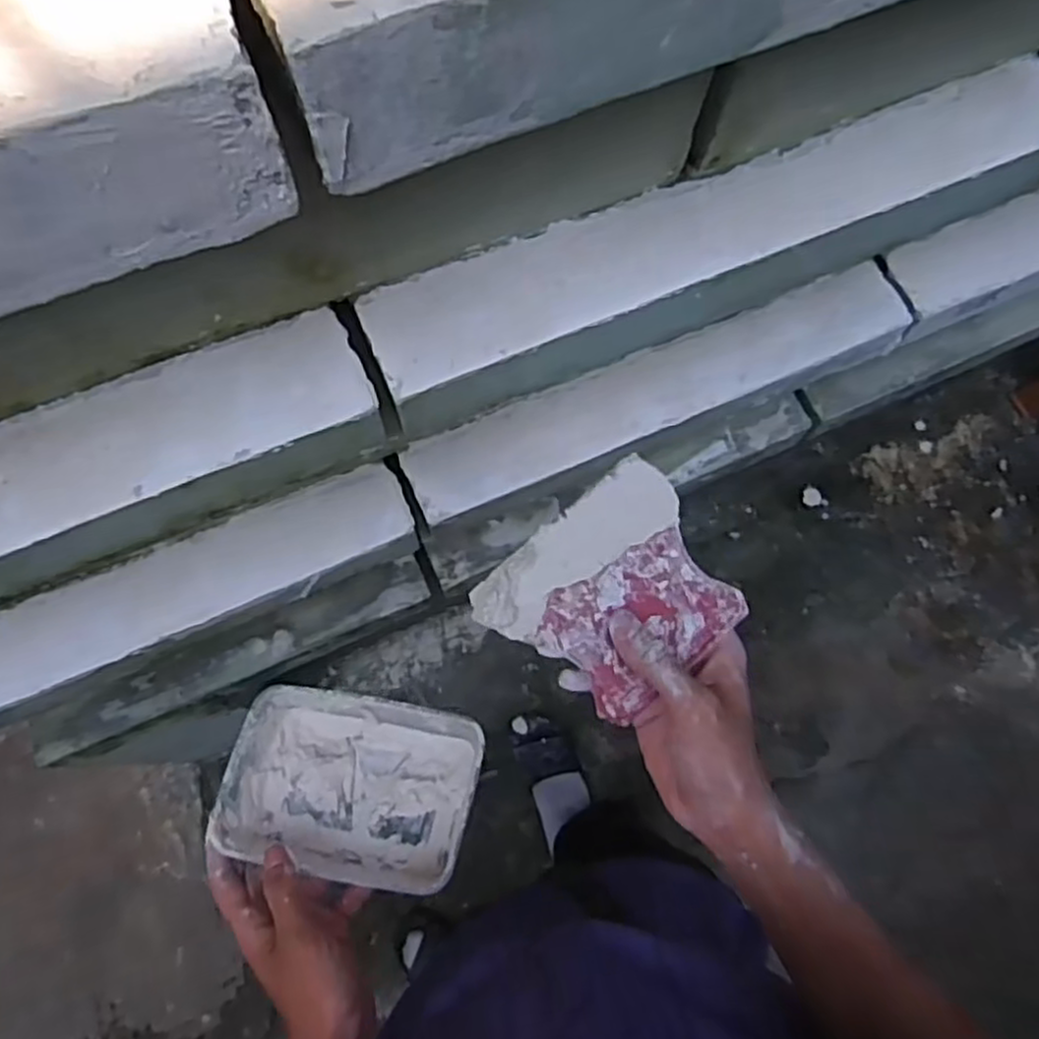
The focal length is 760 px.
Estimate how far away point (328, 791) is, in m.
0.495
